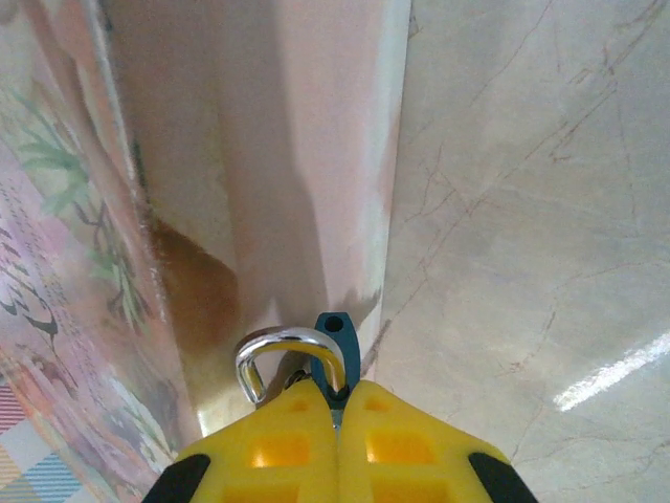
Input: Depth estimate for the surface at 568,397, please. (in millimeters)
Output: 125
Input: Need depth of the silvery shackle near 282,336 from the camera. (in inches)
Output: 3.5
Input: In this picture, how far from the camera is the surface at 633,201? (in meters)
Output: 0.095
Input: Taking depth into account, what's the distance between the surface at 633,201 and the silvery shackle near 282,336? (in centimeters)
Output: 8.7
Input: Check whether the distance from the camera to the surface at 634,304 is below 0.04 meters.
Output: no
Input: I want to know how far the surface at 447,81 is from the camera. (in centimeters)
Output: 10.8
